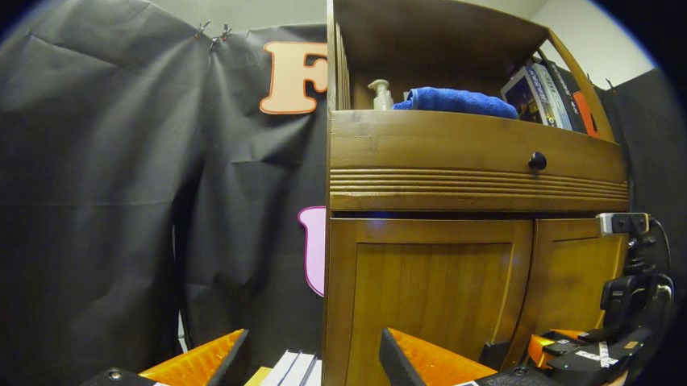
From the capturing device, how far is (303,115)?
0.704 meters

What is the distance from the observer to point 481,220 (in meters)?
0.284

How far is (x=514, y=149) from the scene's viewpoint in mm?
280

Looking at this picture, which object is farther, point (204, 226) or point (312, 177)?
point (312, 177)

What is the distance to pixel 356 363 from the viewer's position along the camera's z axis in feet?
0.935

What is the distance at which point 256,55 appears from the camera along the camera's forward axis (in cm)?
72.7

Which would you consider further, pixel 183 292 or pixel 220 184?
pixel 220 184

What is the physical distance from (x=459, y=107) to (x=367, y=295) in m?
0.318

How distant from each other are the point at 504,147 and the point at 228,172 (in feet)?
2.047

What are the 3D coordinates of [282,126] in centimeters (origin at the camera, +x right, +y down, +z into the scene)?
(-16.8, -21.6, 69.7)

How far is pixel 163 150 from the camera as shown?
48.0 cm

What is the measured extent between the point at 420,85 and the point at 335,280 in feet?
2.179

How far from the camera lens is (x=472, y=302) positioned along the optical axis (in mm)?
278

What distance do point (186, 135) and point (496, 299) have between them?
735 millimetres

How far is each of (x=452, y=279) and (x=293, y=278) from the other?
0.464 m

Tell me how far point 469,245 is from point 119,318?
25.19 inches

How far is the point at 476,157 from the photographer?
0.287 m

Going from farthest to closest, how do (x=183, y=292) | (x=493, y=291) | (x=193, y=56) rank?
(x=193, y=56) > (x=183, y=292) > (x=493, y=291)

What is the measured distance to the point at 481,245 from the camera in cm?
28.2

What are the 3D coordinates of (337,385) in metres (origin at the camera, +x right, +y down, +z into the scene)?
(0.000, 0.325, 0.284)

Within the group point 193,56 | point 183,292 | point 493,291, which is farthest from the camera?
point 193,56

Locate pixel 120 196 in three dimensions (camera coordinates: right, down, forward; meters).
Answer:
(-0.436, -0.005, 0.369)

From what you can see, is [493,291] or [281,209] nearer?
[493,291]
